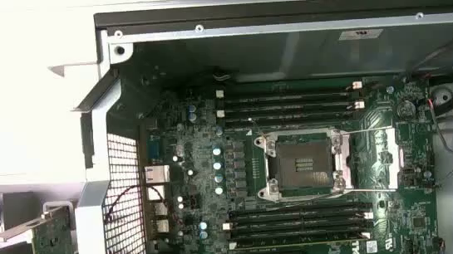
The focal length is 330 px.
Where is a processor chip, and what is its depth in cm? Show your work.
Location: (303, 163)
Edge pixels: (277, 167), (332, 163)
Span in pixels = √((332 − 277)² + (167 − 163)²) = 55 px
True span ≈ 5.9 cm
Distance = focal length × true span / span in pixels = 330 × 5.9 / 55 = 35.4 cm
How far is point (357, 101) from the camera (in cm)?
33.9
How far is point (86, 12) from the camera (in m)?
0.197
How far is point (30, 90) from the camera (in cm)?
36.4
